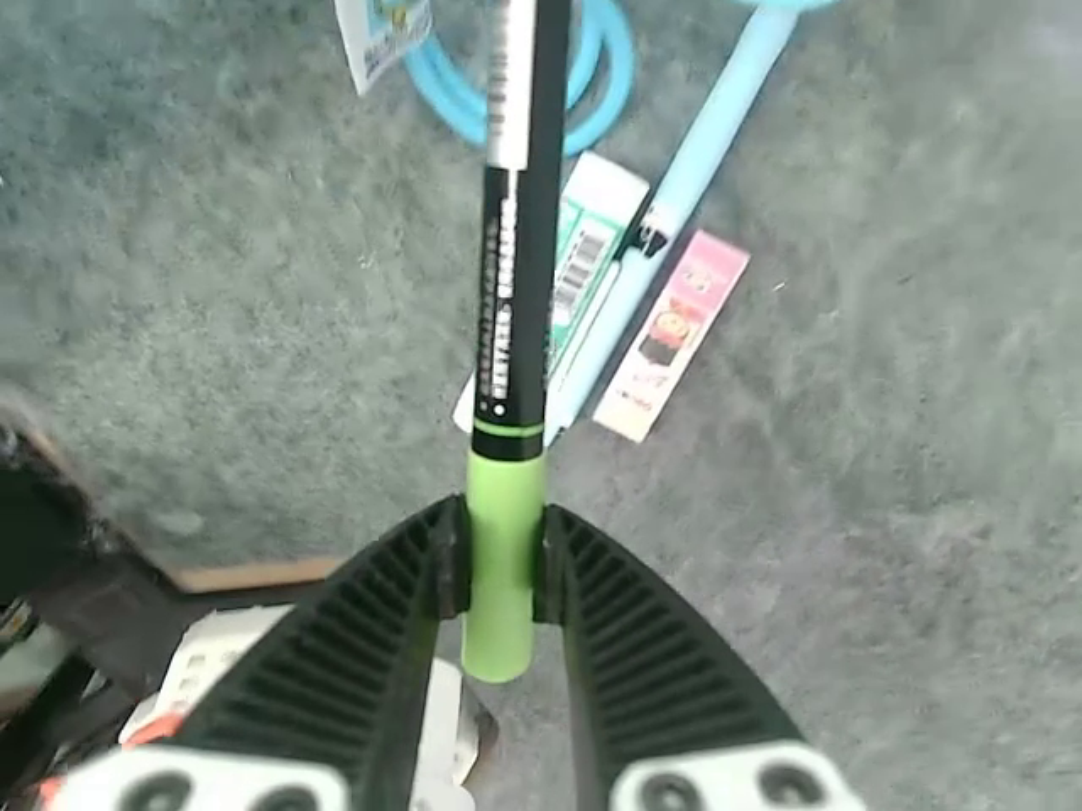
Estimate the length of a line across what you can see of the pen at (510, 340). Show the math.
Real size ≈ 1.1 cm
Opposite edges: (476, 339), (547, 343)
Apparent size = sqrt((547 - 476)^2 + (343 - 339)^2) = 71 px
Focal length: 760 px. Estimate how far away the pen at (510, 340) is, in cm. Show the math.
Distance = focal length * real size / apparent size = 760 * 1.1 / 71 = 11.8 cm
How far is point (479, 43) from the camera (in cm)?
19.6
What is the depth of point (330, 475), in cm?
23.0
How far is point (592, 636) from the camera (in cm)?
10.2
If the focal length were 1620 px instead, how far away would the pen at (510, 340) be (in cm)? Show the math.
Distance = focal length * real size / apparent size = 1620 * 1.1 / 71 = 25.1 cm
